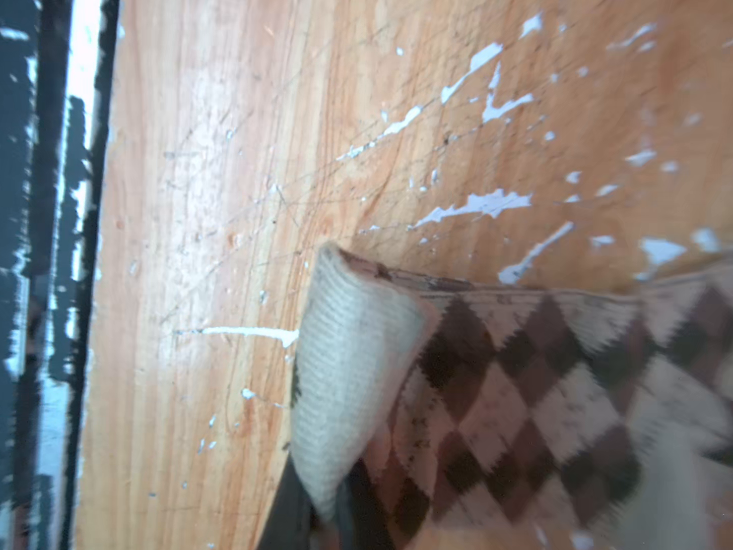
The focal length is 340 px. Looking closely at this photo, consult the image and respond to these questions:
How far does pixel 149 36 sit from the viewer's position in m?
0.093

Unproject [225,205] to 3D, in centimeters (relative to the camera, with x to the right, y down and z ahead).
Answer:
(-4.7, -2.2, 10.5)

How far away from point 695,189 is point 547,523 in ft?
0.385

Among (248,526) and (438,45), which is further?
(248,526)

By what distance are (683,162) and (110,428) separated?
0.212 m

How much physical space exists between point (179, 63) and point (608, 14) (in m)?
0.132

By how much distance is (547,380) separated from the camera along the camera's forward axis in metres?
0.118

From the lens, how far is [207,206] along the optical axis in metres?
0.105

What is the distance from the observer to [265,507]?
127 millimetres

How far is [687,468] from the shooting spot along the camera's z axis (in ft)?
0.420

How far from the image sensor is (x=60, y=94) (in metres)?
0.095

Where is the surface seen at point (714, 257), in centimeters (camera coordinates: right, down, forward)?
(11.6, -0.6, 13.0)

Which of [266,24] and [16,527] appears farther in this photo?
[16,527]

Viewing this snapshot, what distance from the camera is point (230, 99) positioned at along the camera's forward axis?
10.0cm

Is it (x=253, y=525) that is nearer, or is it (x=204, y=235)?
(x=204, y=235)

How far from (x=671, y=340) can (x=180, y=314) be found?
160 mm

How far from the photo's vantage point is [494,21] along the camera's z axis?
10.6cm

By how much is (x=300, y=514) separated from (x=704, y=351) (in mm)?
134

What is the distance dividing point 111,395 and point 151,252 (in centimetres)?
5.1

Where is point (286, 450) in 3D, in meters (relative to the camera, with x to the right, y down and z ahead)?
(-0.030, 0.060, 0.124)

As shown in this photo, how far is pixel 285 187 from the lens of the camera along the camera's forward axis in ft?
0.351
